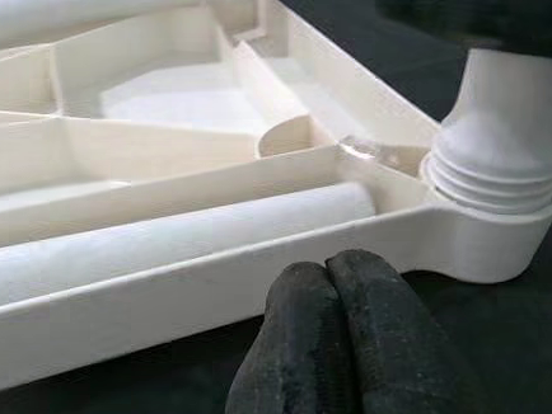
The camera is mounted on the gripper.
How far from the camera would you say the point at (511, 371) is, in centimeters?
17.2 centimeters
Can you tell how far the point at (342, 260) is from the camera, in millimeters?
90 millimeters
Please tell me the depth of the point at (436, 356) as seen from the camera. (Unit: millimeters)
64 millimeters
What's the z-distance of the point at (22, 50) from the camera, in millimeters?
324 millimeters
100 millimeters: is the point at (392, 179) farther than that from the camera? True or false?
True
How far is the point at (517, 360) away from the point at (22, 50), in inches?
12.5 inches
